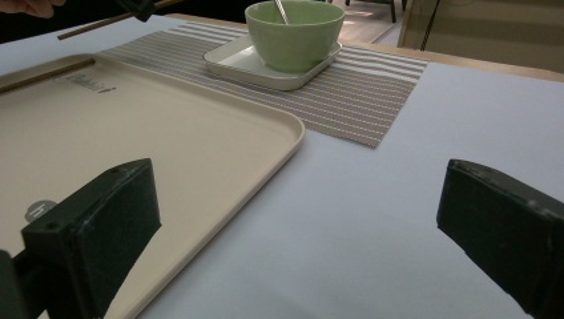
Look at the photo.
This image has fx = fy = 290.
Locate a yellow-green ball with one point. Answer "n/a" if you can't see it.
n/a
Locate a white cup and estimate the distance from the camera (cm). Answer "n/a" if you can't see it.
n/a
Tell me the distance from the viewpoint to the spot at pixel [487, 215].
Approximately 7.3cm.
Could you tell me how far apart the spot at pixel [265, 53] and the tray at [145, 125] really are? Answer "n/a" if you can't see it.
Approximately 16.4cm.
